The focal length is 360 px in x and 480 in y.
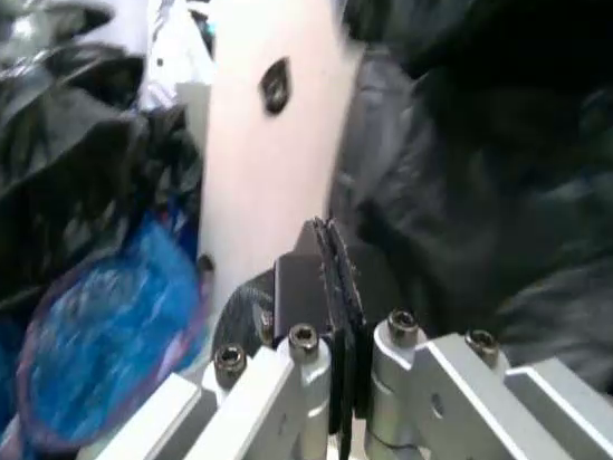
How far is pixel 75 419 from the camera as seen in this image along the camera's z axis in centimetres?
45.1

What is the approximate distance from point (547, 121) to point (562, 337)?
134 mm

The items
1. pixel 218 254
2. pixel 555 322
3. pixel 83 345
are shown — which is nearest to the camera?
pixel 555 322

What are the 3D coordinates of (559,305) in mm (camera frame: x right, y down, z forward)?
(208, 47, 308)

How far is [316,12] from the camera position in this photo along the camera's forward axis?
52.8cm

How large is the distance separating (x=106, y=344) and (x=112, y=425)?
0.276 ft

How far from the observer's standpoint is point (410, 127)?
36.2 centimetres

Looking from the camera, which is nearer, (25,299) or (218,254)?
(25,299)

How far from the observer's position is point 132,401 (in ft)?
1.591

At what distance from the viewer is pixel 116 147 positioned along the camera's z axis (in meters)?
0.605

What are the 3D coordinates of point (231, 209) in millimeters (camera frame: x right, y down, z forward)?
(-140, -29, 665)

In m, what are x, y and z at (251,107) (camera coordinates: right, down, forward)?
(-0.096, -0.159, 0.624)

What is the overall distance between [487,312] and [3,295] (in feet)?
1.995

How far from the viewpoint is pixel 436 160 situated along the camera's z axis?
35.3 centimetres

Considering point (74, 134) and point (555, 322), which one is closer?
point (555, 322)

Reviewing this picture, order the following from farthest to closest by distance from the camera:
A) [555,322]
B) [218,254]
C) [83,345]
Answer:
[218,254] > [83,345] > [555,322]

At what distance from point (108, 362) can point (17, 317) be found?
0.147 meters

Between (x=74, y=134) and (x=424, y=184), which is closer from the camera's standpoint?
(x=424, y=184)

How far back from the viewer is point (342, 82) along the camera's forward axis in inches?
19.74

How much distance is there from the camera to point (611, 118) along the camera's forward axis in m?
0.283

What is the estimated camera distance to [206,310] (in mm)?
711

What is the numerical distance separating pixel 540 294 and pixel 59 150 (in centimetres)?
63.2

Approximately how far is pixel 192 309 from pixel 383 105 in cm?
39.5
